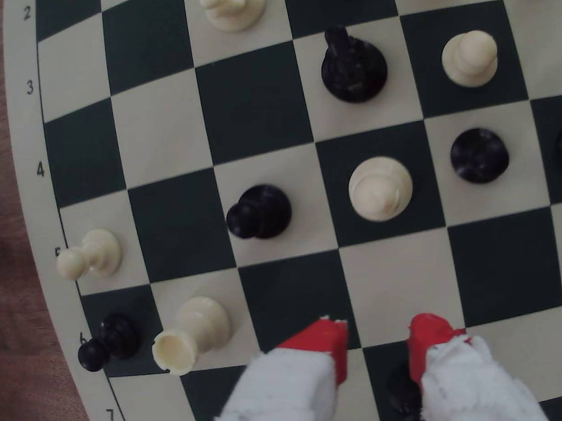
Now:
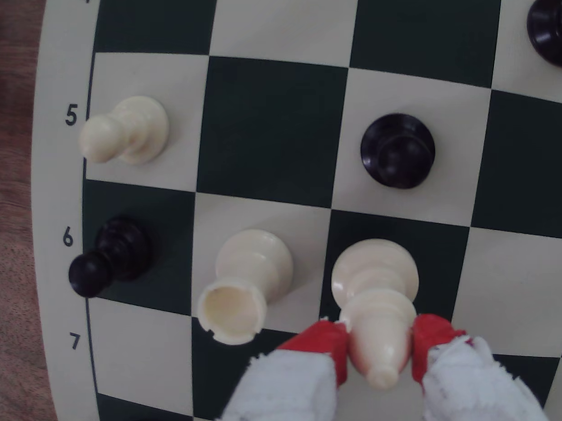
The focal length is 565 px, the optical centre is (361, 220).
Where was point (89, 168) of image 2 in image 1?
[81, 287]
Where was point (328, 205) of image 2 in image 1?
[235, 265]
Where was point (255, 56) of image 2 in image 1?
[154, 179]
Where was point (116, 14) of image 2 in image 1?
[63, 178]
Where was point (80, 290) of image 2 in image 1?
[89, 368]
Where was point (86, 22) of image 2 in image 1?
[46, 189]
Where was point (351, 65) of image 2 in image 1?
[214, 164]
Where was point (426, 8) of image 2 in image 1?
[249, 102]
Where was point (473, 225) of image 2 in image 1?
[340, 245]
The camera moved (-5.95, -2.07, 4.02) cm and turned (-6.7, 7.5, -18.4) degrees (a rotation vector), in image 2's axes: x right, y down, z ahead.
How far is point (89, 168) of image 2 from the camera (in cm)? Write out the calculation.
In image 1: (81, 287)
Lens distortion: too large to triangulate
Estimated depth ≈ 14.4 cm
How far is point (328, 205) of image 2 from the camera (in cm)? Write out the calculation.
In image 1: (235, 265)
Lens distortion: small
With the camera's turn undone = (235, 265) rotated by (6.7, -7.5, 18.4) degrees = (158, 144)
Disparity in x = 158 - 328 = -170 px
Pixels from centre = 158 - 361 = -203 px
Depth = (focal length × move right - pixels from centre × move ahead) / disparity = (565 × (-5.95) - (-203) × 4.02) / (-170) = (-3361.75 - (-816.06)) / (-170) = -2545.69 / (-170) = 15.0 cm
